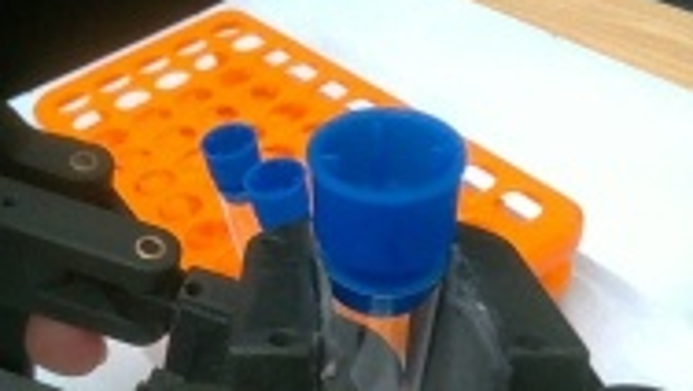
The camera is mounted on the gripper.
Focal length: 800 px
**what depth is the spot at (488, 260) at
In mm, please. Roughly is fine.**
88 mm

**For the log: distance between the spot at (628, 105) and the spot at (289, 46), in mm? Roughly is fine.**
170 mm

**Which sits closer to the camera, the spot at (296, 363) or the spot at (289, 46), in this frame?**
the spot at (296, 363)

**So how far away from us is the spot at (628, 105) in this picture, in mm? Roughly is fine.**
409 mm

**Based on this photo, what's the distance between the spot at (285, 319) and the spot at (296, 363), in mm? Roughly is fine.**
5 mm

